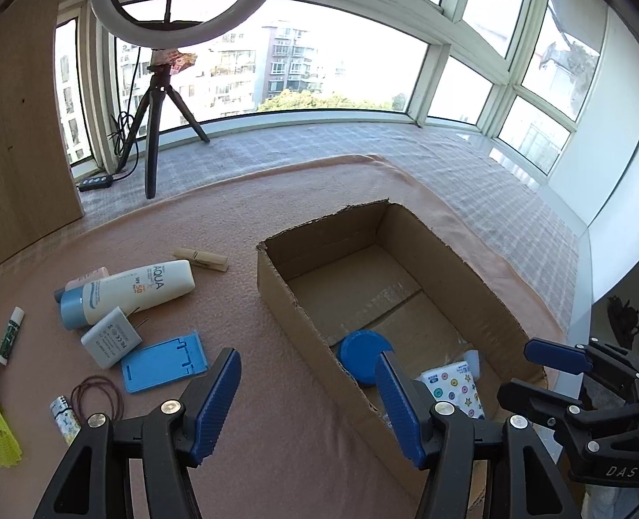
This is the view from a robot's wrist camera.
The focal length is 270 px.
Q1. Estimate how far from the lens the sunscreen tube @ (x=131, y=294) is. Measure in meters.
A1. I'd estimate 0.199 meters.

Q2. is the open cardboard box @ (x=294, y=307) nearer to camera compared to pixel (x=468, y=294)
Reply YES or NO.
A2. YES

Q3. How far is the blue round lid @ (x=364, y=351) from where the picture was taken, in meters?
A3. 0.215 meters, roughly.

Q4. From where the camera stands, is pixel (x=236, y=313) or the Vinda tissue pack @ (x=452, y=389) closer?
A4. The Vinda tissue pack @ (x=452, y=389).

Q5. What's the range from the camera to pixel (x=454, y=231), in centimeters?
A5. Approximately 40.0 centimeters.

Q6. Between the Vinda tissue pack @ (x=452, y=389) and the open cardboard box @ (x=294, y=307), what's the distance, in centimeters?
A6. Estimated: 14.4 centimeters.

